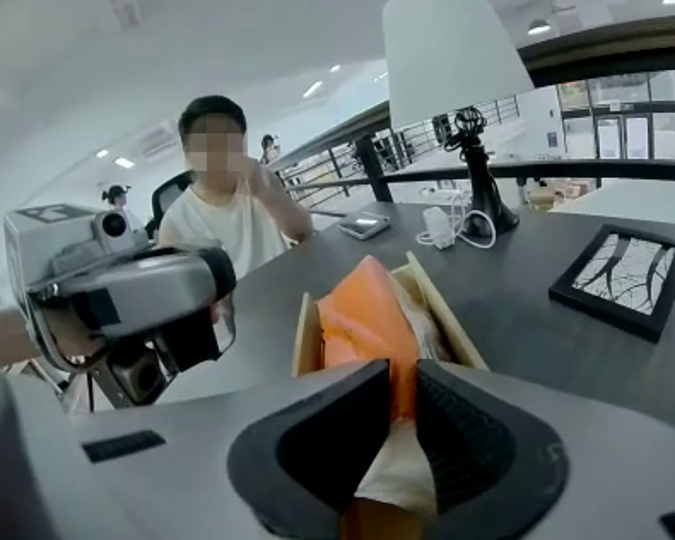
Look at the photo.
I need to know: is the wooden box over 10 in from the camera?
nope
